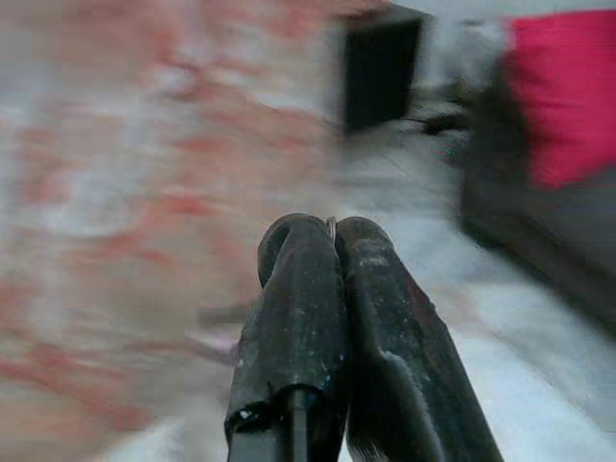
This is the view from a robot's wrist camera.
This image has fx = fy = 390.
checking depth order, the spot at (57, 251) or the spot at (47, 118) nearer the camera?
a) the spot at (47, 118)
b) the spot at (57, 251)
a

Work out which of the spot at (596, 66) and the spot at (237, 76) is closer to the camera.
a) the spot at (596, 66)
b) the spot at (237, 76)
b

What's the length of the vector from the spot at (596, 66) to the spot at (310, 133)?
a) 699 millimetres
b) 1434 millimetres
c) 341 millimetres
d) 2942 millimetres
a

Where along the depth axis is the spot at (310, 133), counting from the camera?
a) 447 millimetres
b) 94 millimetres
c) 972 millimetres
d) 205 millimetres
a

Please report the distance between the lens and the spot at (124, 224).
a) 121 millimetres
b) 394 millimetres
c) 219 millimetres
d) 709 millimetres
b

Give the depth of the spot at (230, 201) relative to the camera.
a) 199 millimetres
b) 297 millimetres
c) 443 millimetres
c

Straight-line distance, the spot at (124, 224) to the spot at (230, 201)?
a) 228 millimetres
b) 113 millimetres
b

